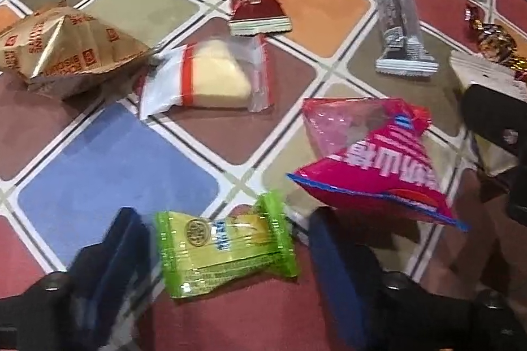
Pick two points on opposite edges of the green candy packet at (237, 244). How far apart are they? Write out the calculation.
Real span ≈ 4.4 cm
Opposite edges: (160, 258), (291, 235)
Span in pixels = √((291 - 160)² + (258 - 235)²) = 133 px
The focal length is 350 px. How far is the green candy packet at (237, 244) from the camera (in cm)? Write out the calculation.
Distance from the camera = focal length · real span / span in pixels = 350 · 4.4 / 133 = 11.6 cm
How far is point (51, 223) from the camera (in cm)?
12.4
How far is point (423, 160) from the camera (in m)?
0.097
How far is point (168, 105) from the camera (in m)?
0.144
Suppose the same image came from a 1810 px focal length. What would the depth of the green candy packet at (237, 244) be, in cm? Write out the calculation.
Distance from the camera = focal length · real span / span in pixels = 1810 · 4.4 / 133 = 59.9 cm
